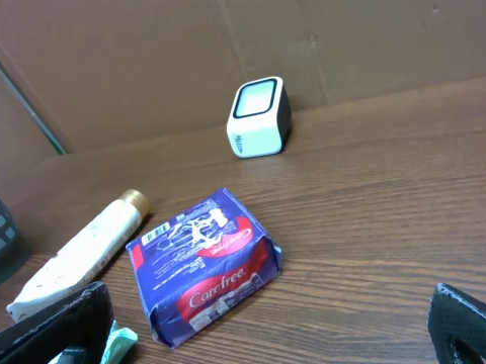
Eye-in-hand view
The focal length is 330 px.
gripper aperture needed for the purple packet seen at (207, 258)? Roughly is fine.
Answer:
12 centimetres
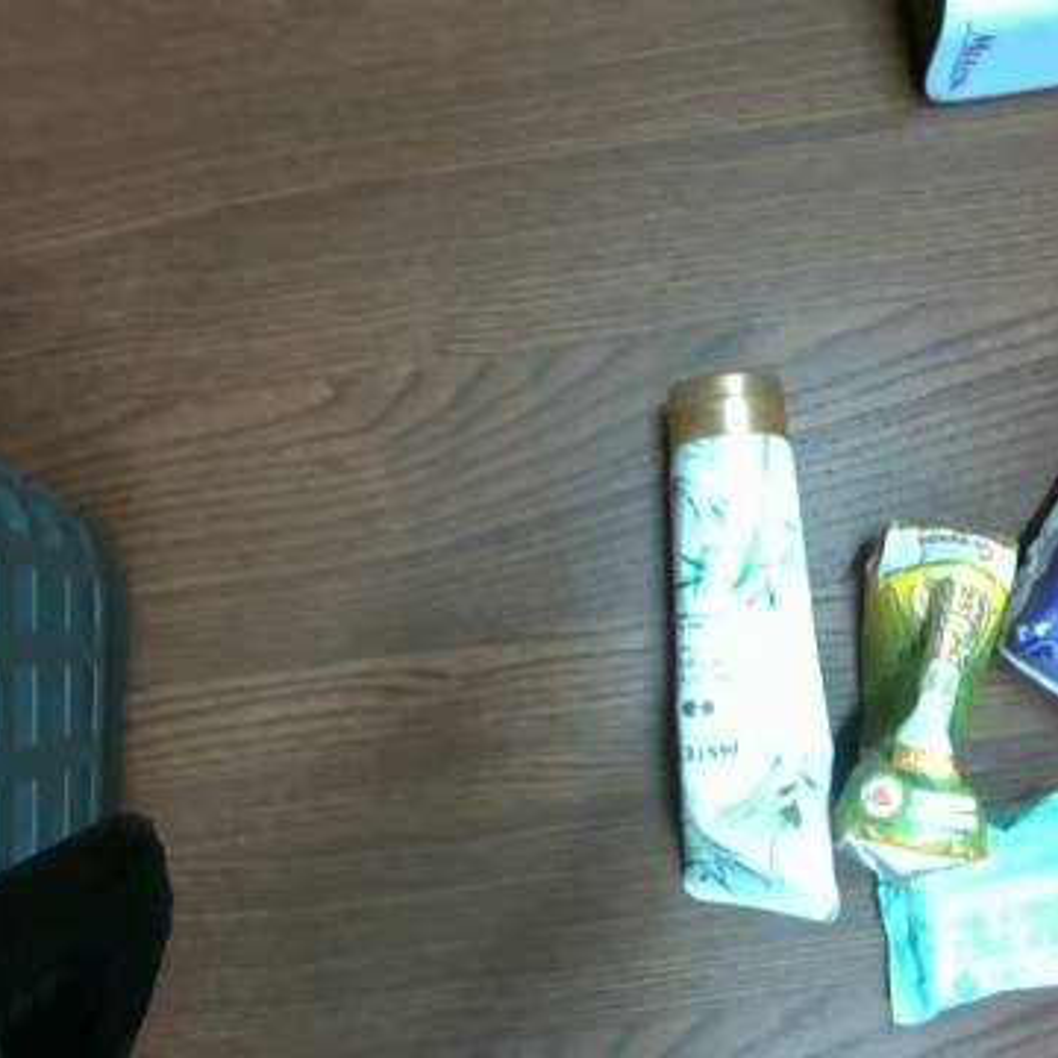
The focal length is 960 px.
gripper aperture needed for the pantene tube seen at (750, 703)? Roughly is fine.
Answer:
5 centimetres
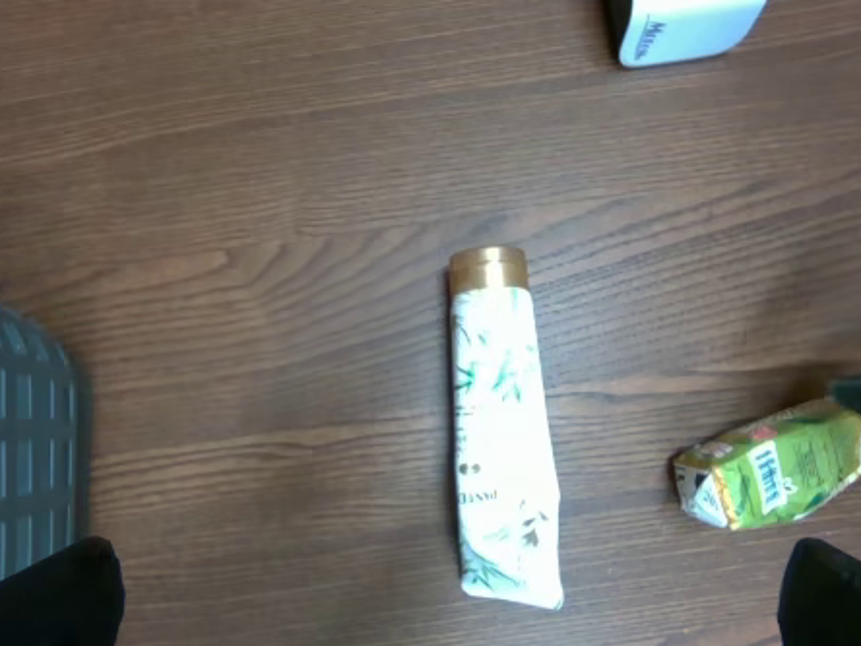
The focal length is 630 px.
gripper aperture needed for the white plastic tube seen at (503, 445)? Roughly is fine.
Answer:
5 centimetres
